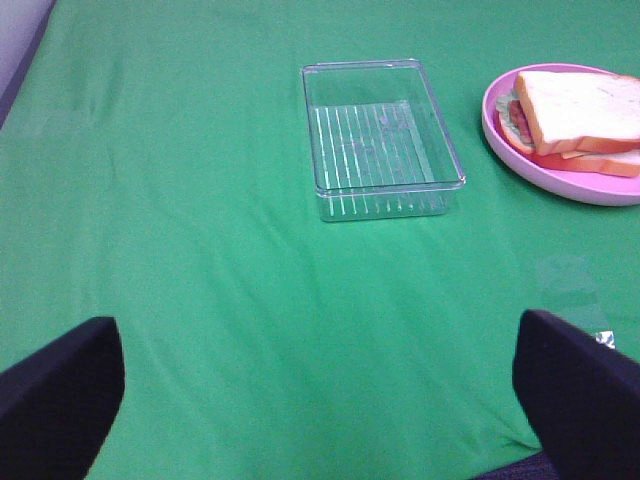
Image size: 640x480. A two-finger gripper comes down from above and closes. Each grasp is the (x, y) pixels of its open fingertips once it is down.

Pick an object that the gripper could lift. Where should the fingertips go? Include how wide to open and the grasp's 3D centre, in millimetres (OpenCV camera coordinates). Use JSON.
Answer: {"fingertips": [[408, 134], [455, 132]], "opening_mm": 50, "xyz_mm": [120, -89, 522]}

